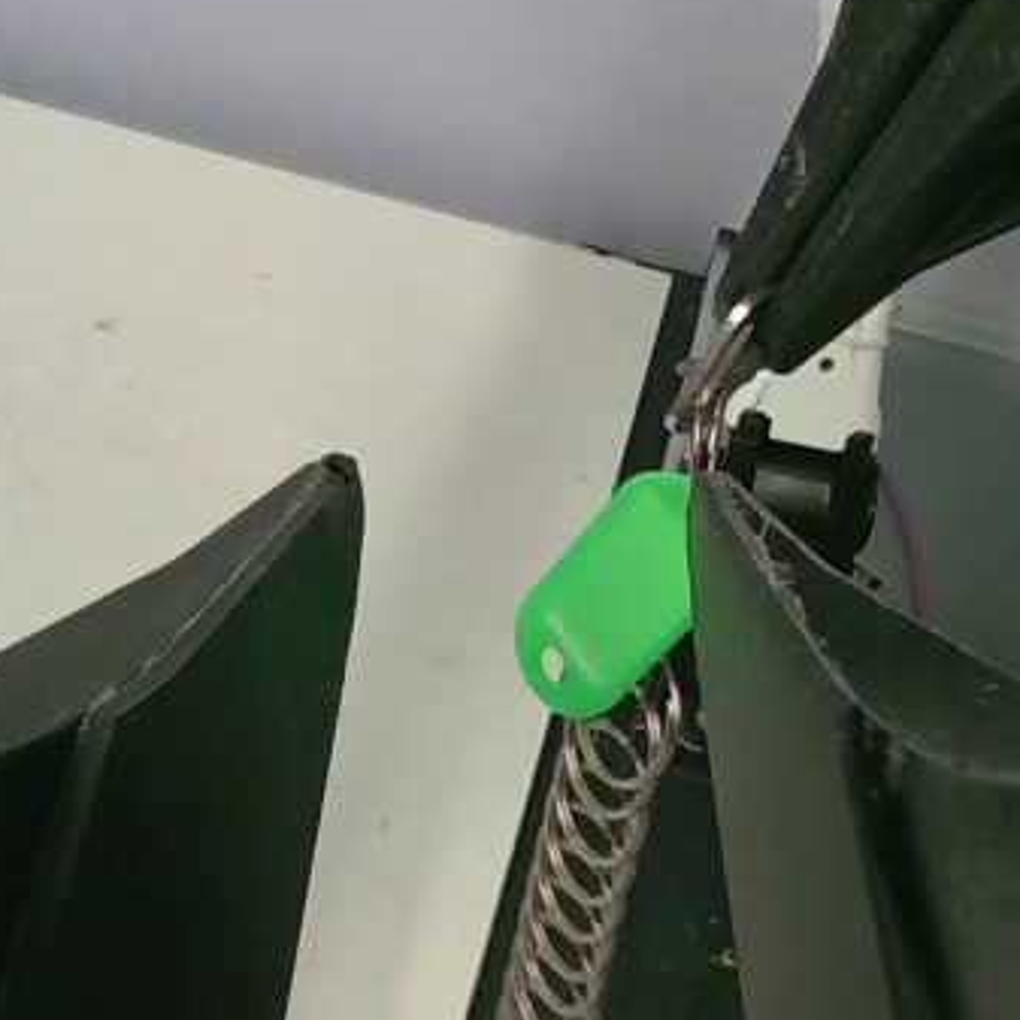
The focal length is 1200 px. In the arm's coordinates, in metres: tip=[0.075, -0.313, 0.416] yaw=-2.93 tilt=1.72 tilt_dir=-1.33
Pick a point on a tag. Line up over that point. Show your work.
Tag: at (609, 585)
Spot straight below the gripper: below the picture
Error right in the picture ≈ 0.018 m
Error up in the picture ≈ 0.012 m
Picture right, in the arm's axes = (cos(yaw), sin(yaw)) = (cos(-2.93), sin(-2.93)) = (-0.978, -0.210)
Picture up, in the arm's axes = (-sin(yaw), cos(yaw)) = (0.210, -0.978)
Move = error right × picture right + error up × picture up = 0.018 × (-0.978, -0.210) + 0.012 × (0.210, -0.978) = (-0.015, -0.016) m
New position = tip + move = (0.075, -0.313) + (-0.015, -0.016) = (0.060, -0.329) m
Distance to move = √((-0.015)² + (-0.016)²) = 0.022 m
Lined up before the move (within 0.02 m)? 0.022 ≥ 0.02, so no
